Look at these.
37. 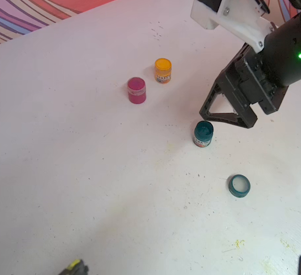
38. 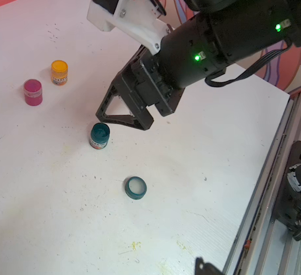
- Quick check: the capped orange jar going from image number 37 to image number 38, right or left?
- Left.
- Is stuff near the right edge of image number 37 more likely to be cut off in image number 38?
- No.
